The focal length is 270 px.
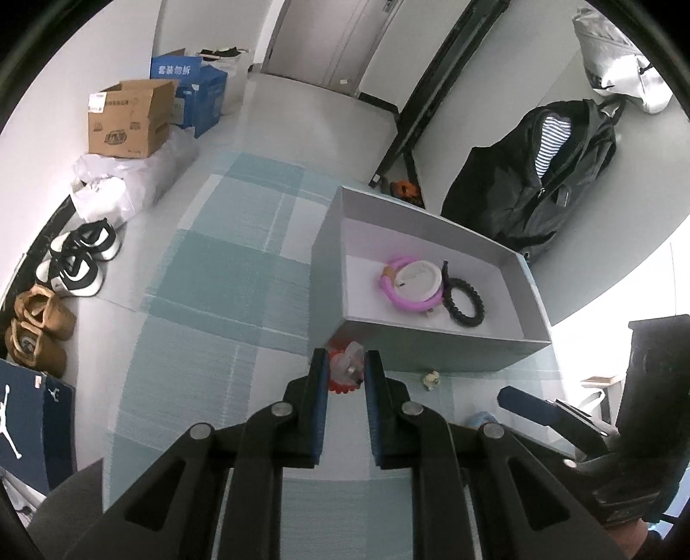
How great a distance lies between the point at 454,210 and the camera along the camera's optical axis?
533 millimetres

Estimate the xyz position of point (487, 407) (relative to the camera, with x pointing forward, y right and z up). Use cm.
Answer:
(18.7, 12.1, -9.6)

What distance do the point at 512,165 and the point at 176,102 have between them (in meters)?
1.136

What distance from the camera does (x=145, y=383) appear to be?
0.110 meters

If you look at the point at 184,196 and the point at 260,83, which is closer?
the point at 184,196

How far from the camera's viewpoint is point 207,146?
2.802 ft

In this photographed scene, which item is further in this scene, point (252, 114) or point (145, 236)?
point (252, 114)

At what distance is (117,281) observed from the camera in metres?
0.487

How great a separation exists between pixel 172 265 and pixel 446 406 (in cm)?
21.9

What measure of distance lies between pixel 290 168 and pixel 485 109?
92.6 cm

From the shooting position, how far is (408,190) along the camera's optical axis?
104.6 cm

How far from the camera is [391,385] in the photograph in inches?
3.72

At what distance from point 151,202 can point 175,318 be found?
2.358 feet

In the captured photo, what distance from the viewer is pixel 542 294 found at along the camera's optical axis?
0.420 meters

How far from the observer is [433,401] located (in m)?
0.174

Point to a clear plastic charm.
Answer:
(344, 374)

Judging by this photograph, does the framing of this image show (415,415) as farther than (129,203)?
No

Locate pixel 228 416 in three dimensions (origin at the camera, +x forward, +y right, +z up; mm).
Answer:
(122, -62, -66)

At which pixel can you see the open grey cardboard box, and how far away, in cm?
[440,349], 14.9 cm
